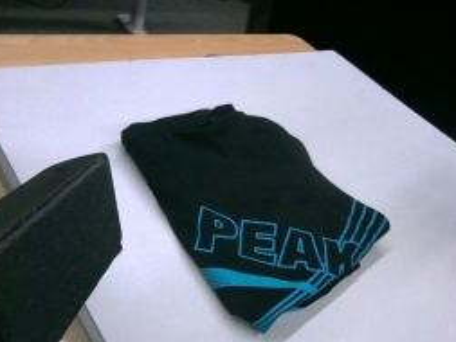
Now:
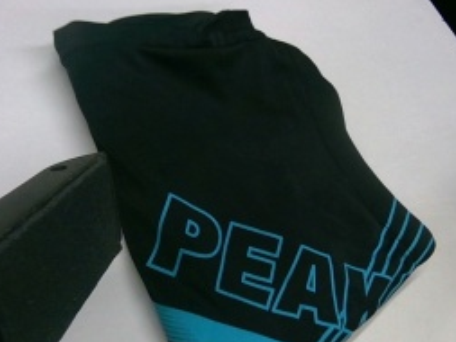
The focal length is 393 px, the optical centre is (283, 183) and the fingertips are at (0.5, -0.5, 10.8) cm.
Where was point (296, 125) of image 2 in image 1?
[275, 163]
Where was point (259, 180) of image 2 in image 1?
[256, 195]
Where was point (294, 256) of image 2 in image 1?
[286, 234]
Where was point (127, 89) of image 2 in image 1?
[167, 154]
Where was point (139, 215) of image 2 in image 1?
[185, 221]
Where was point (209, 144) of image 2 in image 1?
[221, 179]
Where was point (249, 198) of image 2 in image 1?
[251, 206]
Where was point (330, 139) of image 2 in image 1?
[301, 169]
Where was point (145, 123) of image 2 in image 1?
[180, 171]
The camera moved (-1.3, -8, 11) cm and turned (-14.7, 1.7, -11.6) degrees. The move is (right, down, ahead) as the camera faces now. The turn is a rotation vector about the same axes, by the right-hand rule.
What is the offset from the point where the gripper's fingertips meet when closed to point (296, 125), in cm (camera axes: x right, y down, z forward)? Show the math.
Match in image 1: (275, 163)
Lens distortion: small
With the camera's turn undone = (275, 163) rotated by (14.7, -1.7, 11.6) degrees = (278, 56)
Parallax in y = 56 − 125 = -69 px
Pixels from centre = 56 − 183 = -127 px
Depth = (focal length × move down − pixels from centre × move ahead) ÷ parallax = (393 × (-8) − (-127) × 11) ÷ (-69) = (-3144 − (-1397)) ÷ (-69) = -1747 ÷ (-69) = 25.3 cm
Right of the camera = (x − centre x) × depth ÷ focal length = (296 − 283) × 25.3 ÷ 393 = 0.8 cm
Down from the camera = (y − centre y) × depth ÷ focal length = (125 − 183) × 25.3 ÷ 393 = -3.7 cm
Offset = (right, down, depth) − fingertips = (0.8, -3.7, 25.3) − (0.5, -0.5, 10.8) = (0.3, -3.2, 14.5) cm
If I closed now, would that point be between the fingertips? no
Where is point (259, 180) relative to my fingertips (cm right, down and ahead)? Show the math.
Match in image 1: (256, 195)
Lens distortion: small
With the camera's turn undone = (256, 195) rotated by (14.7, -1.7, 11.6) degrees = (252, 86)
Parallax in y = 86 − 180 = -94 px
Pixels from centre = 86 − 183 = -97 px
Depth = (focal length × move down − pixels from centre × move ahead) ÷ parallax = (393 × (-8) − (-97) × 11) ÷ (-94) = (-3144 − (-1067)) ÷ (-94) = -2077 ÷ (-94) = 22.1 cm
Right of the camera = (x − centre x) × depth ÷ focal length = (259 − 283) × 22.1 ÷ 393 = -1.3 cm
Down from the camera = (y − centre y) × depth ÷ focal length = (180 − 183) × 22.1 ÷ 393 = -0.2 cm
Offset = (right, down, depth) − fingertips = (-1.3, -0.2, 22.1) − (0.5, -0.5, 10.8) = (-1.8, 0.3, 11.3) cm
If I closed now, would that point be between the fingertips? no
